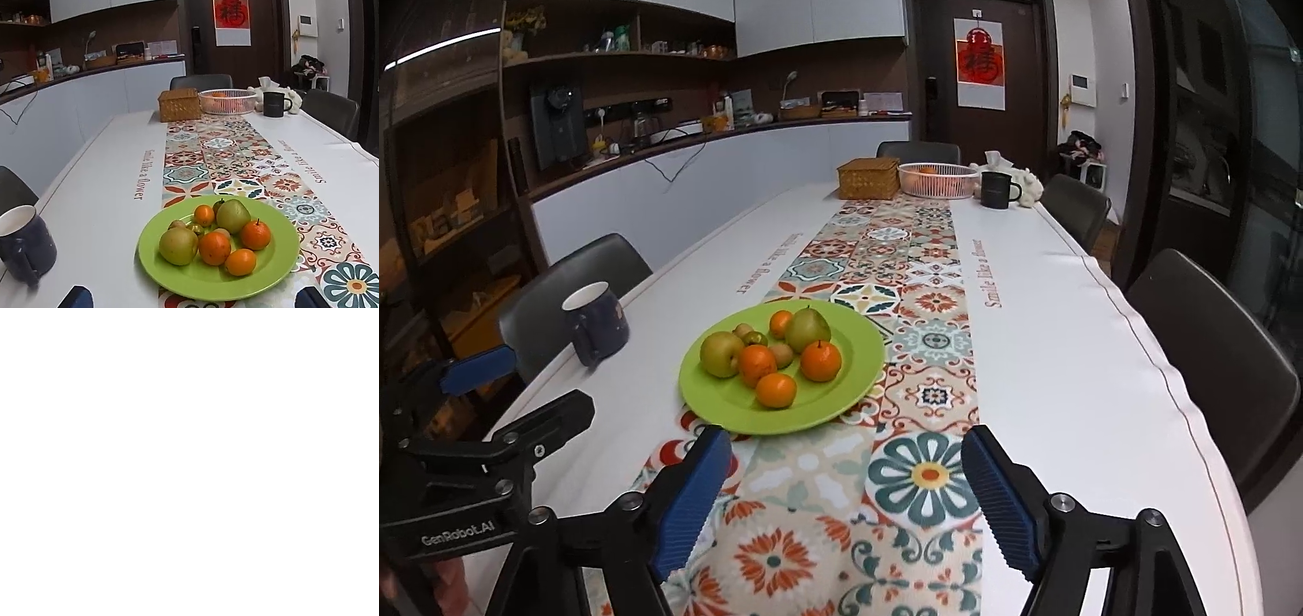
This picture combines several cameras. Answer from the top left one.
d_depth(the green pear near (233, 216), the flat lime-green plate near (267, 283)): 0.093 meters.
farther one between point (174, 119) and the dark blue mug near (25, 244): Point (174, 119).
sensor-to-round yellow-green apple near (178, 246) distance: 0.304 meters.
